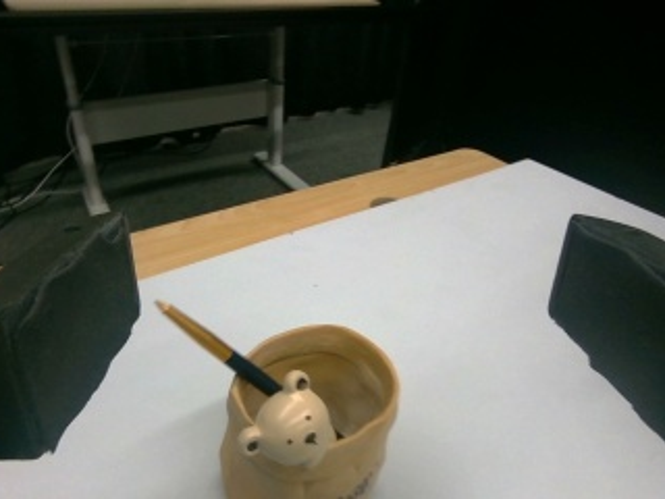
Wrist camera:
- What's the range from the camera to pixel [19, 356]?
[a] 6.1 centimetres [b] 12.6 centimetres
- a
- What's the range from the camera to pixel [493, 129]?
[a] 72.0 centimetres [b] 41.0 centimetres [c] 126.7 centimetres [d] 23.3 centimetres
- c
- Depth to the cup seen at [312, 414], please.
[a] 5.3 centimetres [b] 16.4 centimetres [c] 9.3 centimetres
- b
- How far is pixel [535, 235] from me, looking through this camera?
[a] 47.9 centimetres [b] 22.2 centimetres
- a
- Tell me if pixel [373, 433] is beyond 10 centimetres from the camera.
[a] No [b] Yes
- b
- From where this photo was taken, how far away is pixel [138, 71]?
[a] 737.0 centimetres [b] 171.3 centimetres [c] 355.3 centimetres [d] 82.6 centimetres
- b
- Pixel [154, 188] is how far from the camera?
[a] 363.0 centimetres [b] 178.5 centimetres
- b
